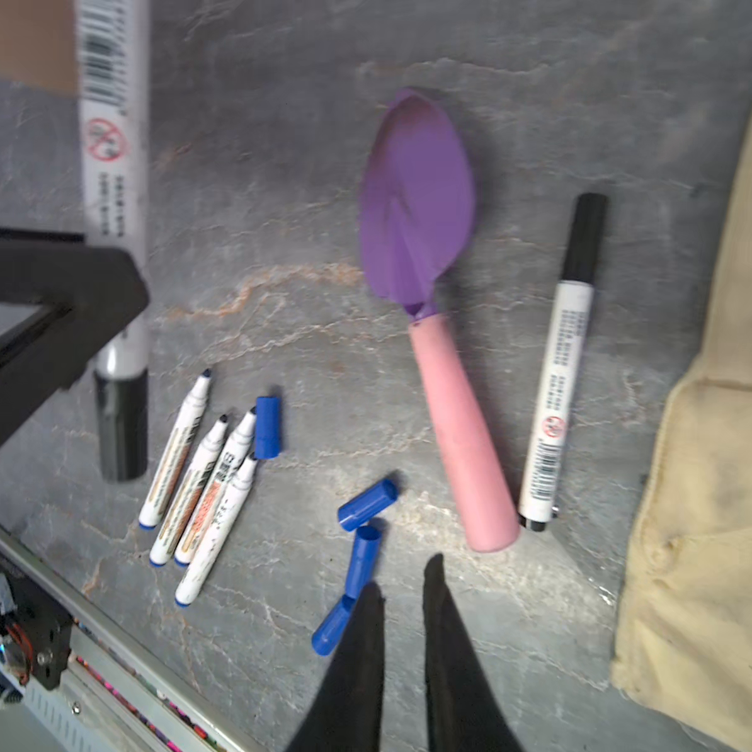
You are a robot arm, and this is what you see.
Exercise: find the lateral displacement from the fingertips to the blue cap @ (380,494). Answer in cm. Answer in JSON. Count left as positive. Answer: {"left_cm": 0.9}
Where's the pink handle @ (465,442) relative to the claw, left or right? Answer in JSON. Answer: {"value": "right"}
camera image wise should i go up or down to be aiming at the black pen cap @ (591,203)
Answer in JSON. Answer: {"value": "up"}
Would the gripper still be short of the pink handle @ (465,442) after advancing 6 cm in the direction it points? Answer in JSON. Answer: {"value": true}
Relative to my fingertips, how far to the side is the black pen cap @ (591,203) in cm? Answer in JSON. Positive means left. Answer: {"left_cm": -7.9}
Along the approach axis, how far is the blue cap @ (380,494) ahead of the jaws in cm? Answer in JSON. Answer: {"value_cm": 10.6}
